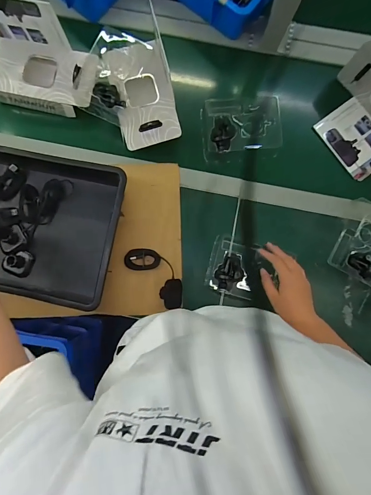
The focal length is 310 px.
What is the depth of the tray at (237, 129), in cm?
67.1
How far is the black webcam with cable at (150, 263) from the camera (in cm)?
64.6
